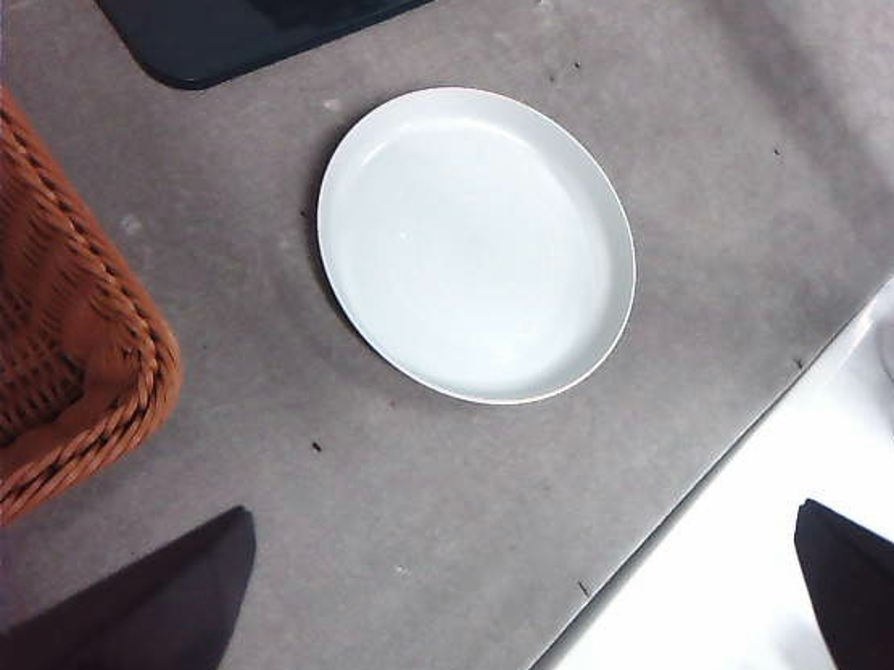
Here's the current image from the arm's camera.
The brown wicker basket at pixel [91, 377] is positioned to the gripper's left.
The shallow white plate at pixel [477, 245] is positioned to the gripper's left.
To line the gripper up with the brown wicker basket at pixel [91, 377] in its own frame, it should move 18.6 cm to the left and 5.0 cm down.
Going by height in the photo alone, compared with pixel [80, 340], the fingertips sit lower.
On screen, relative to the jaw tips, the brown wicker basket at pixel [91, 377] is higher.
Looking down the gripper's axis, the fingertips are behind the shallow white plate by 31.0 cm.
